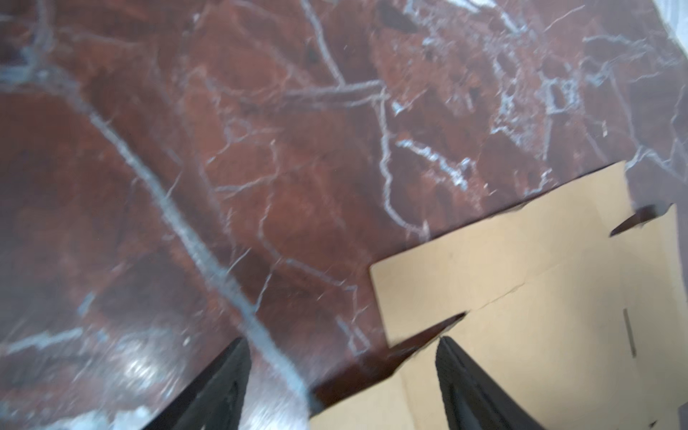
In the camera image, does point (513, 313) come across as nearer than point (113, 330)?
No

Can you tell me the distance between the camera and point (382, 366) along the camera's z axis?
0.133m

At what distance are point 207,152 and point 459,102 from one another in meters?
0.153

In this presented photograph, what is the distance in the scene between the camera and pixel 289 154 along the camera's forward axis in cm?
12.3

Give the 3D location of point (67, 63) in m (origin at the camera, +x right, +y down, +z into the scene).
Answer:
(-0.112, -0.057, 0.098)

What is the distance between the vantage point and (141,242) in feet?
0.337

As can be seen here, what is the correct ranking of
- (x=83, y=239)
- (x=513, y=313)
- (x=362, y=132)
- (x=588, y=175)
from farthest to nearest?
(x=588, y=175) > (x=513, y=313) > (x=362, y=132) > (x=83, y=239)

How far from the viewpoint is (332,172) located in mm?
130

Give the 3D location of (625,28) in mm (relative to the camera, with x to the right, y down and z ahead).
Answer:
(259, -159, 221)

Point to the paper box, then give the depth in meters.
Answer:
[521,261], 0.167 meters

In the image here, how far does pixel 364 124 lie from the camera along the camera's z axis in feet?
0.450

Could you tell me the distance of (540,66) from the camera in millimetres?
184

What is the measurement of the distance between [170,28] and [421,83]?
134 mm

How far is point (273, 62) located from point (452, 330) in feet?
0.568

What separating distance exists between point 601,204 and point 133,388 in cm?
32.4

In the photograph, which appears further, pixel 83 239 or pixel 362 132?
pixel 362 132

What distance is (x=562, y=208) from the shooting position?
0.184 meters

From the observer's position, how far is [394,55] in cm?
14.5
